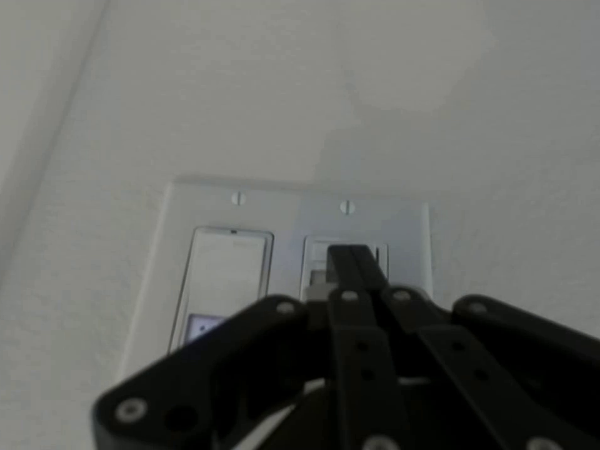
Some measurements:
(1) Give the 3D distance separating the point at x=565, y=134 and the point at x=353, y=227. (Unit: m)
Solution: Roughly 0.115 m in a straight line.
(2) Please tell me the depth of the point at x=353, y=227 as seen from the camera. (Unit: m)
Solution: About 0.192 m from the camera.
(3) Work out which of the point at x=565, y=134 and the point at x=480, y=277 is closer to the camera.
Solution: The point at x=480, y=277 is the nearer one.
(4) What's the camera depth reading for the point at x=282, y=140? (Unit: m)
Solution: Around 0.217 m.
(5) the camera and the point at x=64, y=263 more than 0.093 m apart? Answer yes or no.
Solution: yes
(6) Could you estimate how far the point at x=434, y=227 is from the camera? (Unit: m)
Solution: Estimated at 0.199 m.
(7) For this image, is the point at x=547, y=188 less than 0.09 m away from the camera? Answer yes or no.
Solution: no
